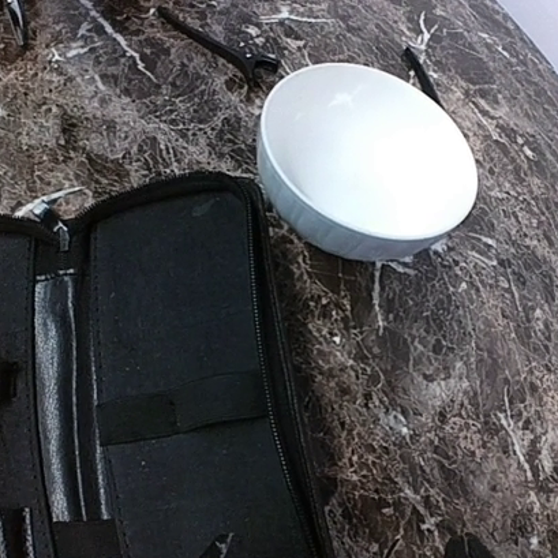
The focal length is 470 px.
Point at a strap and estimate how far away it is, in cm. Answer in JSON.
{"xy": [228, 397], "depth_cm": 18.5}
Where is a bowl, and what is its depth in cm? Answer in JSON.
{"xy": [367, 168], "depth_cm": 27.1}
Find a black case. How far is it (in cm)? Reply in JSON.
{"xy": [119, 495], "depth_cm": 17.3}
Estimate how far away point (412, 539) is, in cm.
22.4
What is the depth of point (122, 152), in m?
0.241
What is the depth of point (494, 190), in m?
0.339
